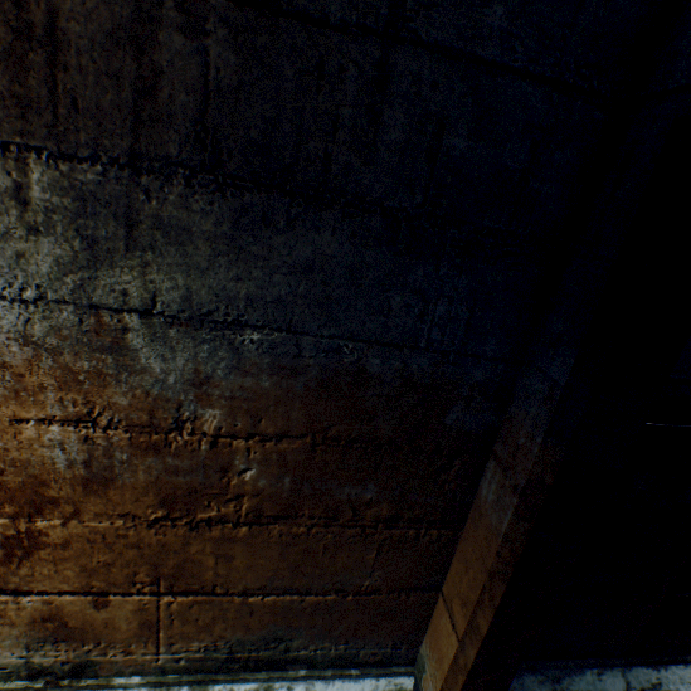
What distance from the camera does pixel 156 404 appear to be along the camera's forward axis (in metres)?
1.10

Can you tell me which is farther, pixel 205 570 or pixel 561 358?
pixel 205 570

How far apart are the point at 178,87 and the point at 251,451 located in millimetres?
908

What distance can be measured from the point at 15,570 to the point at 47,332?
0.82m

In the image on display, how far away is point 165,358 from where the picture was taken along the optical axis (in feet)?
3.47

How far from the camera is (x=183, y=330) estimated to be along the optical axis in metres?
1.04

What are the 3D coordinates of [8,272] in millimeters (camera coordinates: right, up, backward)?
(-771, 165, -945)

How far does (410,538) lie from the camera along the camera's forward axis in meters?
1.39

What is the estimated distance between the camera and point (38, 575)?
4.13 feet

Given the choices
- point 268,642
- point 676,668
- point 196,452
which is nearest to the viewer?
point 196,452

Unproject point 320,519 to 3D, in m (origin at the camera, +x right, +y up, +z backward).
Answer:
(-0.08, -0.58, -1.31)

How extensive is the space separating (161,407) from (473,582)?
1132 mm

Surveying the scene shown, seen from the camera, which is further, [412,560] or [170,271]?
[412,560]

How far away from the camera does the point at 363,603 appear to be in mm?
1485

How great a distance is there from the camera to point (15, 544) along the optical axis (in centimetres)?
121

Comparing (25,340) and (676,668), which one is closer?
(25,340)

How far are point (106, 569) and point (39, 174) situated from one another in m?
1.16

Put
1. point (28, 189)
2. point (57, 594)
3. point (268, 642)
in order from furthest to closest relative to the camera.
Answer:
point (268, 642) → point (57, 594) → point (28, 189)

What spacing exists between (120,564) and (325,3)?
1605 mm

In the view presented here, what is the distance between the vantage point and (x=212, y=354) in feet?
3.51

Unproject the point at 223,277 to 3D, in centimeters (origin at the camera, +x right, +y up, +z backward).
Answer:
(-30, 16, -100)

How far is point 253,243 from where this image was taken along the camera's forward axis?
3.23 feet

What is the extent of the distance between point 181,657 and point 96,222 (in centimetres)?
155
